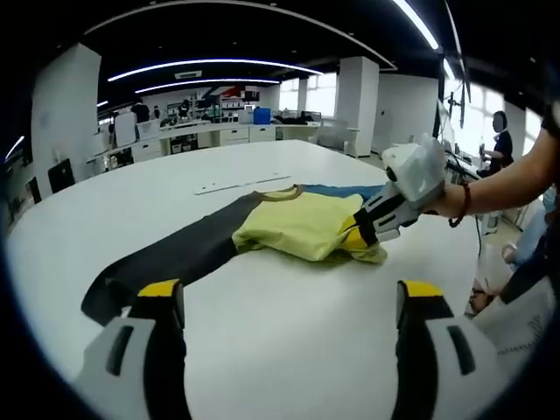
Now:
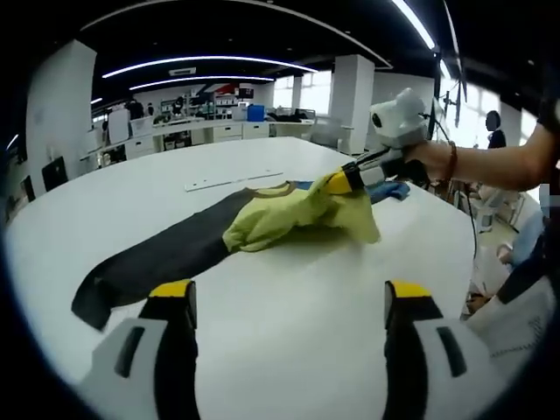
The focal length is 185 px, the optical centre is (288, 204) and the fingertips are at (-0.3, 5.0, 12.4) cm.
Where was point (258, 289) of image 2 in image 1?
[265, 291]
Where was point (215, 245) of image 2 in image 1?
[223, 247]
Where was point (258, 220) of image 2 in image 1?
[267, 223]
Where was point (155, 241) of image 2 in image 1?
[166, 242]
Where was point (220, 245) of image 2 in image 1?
[228, 247]
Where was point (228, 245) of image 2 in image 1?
[237, 248]
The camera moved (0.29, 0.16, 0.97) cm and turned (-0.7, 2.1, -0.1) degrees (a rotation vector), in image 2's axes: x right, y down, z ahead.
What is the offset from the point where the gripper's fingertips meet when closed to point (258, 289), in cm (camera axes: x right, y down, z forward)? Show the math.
Match in image 1: (265, 291)
Lens distortion: small
With the camera's turn undone = (265, 291) rotated by (0.7, -2.1, 0.1) degrees = (258, 289)
Shift in x = 258 - 258 = 0 px, too small to triangulate
Estimated depth ≈ 21.4 cm
Right of the camera ≈ -3.8 cm
Down from the camera ≈ 10.6 cm
Offset = (right, down, depth) - fingertips = (-3.8, 10.6, 21.4) - (-0.3, 5.0, 12.4) = (-3.5, 5.6, 9.0) cm
Between the fingers? no
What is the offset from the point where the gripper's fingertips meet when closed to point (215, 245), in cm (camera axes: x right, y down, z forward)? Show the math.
Match in image 1: (223, 247)
Lens distortion: small
With the camera's turn undone = (223, 247) rotated by (0.7, -2.1, 0.1) degrees = (215, 245)
Shift in x = 215 - 215 = 0 px, too small to triangulate
Estimated depth ≈ 26.0 cm
Right of the camera ≈ -11.0 cm
Down from the camera ≈ 6.1 cm
Offset = (right, down, depth) - fingertips = (-11.0, 6.1, 26.0) - (-0.3, 5.0, 12.4) = (-10.7, 1.1, 13.6) cm
Between the fingers? no
